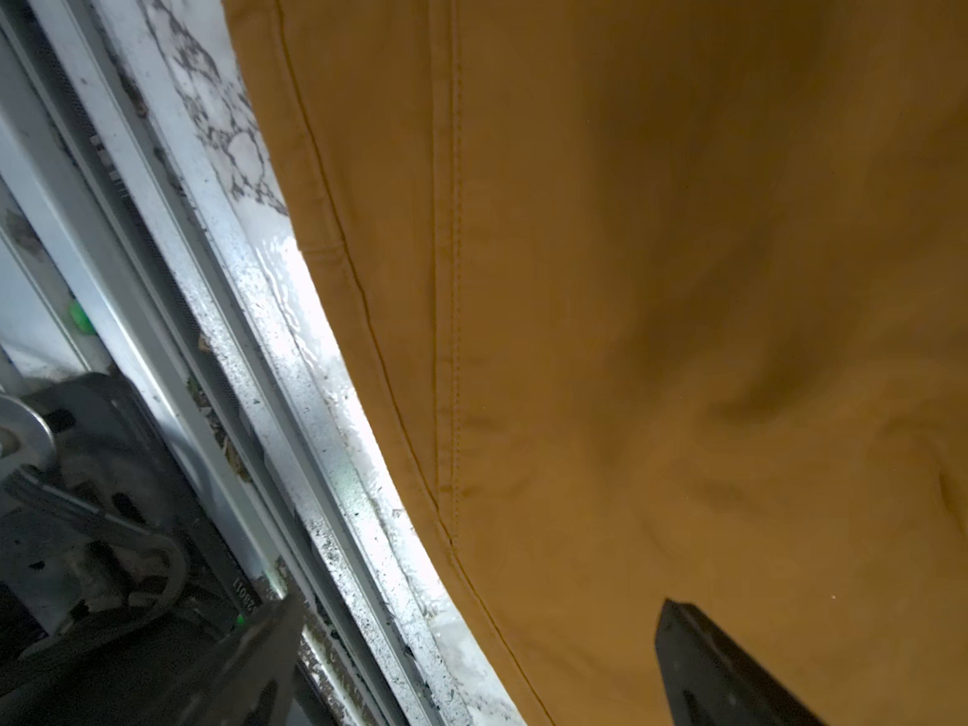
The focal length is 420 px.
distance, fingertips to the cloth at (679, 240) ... 11 cm
